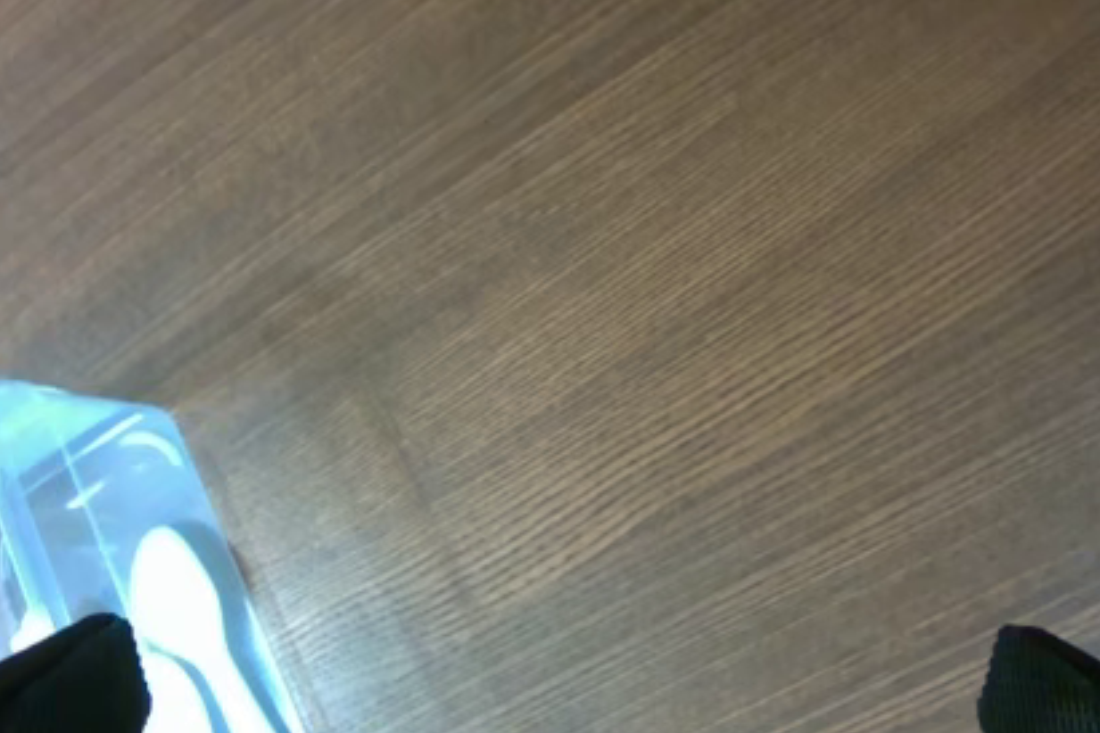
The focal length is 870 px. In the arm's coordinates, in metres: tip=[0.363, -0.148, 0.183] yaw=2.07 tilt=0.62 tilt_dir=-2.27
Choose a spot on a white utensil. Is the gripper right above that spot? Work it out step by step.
White utensil: at (175, 605)
Where the gripper would land: (719, 536)
Gap right in the image ≈ -0.203 m
Gap up in the image ≈ -0.030 m
Image right, in the arm's axes = (cos(yaw), sin(yaw)) = (cos(2.07), sin(2.07)) = (-0.479, 0.878)
Image up, in the arm's axes = (-sin(yaw), cos(yaw)) = (-0.878, -0.479)
Move = gap right × image right + gap up × image up = -0.203 × (-0.479, 0.878) + (-0.030) × (-0.878, -0.479) = (0.124, -0.164) m
Goal = tip + move = (0.363, -0.148) + (0.124, -0.164) = (0.487, -0.312) m
Distance to move = √(0.124² + (-0.164)²) = 0.206 m
Lined up (within 0.02 m)? 0.206 ≥ 0.02, so no
